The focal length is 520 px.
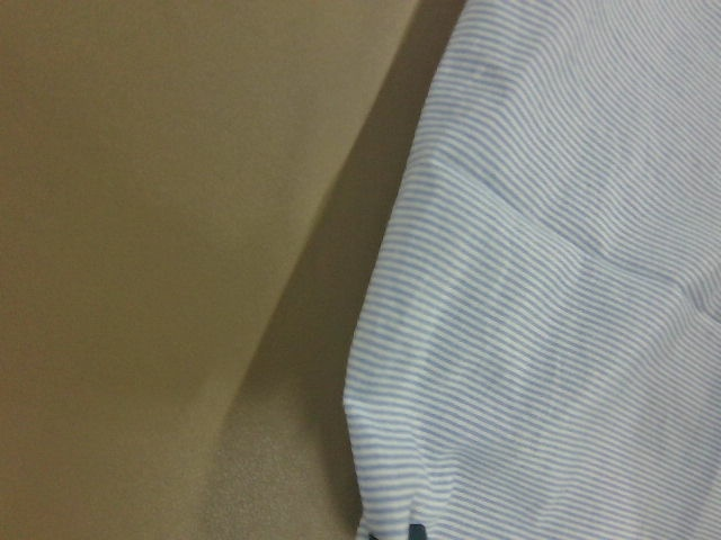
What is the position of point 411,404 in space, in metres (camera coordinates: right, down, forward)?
(0.015, 0.038, 0.153)

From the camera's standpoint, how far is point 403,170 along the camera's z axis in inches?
6.56

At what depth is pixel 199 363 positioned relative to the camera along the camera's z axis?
0.148 metres

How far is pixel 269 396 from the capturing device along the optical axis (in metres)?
0.156

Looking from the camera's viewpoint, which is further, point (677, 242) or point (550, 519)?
point (677, 242)

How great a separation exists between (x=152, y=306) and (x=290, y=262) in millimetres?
40

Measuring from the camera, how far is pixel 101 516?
0.142m

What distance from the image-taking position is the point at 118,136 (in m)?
0.134

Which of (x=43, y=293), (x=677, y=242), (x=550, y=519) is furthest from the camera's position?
(x=677, y=242)

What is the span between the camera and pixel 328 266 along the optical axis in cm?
16.0

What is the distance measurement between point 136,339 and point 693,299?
208 millimetres

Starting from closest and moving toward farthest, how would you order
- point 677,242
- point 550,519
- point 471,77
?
point 471,77
point 550,519
point 677,242

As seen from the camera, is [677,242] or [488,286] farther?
[677,242]

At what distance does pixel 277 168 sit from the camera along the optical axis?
0.151 meters

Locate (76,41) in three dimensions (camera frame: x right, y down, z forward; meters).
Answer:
(-0.070, -0.057, 0.128)

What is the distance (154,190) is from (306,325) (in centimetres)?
5.7

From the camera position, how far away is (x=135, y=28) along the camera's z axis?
13.3 cm

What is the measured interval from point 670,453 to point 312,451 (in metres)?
0.154

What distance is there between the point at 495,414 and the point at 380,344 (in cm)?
4.8

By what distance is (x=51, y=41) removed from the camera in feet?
0.414

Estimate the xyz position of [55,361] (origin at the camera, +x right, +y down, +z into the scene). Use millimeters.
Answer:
(-78, 23, 134)
